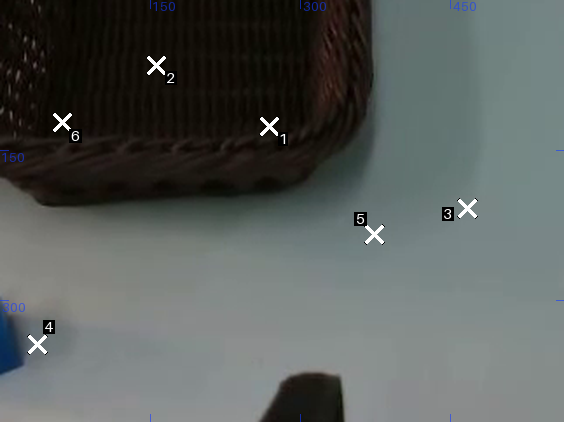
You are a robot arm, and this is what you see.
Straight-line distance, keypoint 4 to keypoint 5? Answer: 0.149 meters
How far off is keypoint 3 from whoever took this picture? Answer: 0.476 meters
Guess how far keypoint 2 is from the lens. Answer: 0.543 meters
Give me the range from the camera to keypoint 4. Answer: 0.459 meters
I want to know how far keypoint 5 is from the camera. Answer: 0.473 meters
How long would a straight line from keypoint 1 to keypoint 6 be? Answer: 0.101 meters
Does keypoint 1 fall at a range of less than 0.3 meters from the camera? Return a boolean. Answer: False
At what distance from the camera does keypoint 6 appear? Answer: 0.525 meters
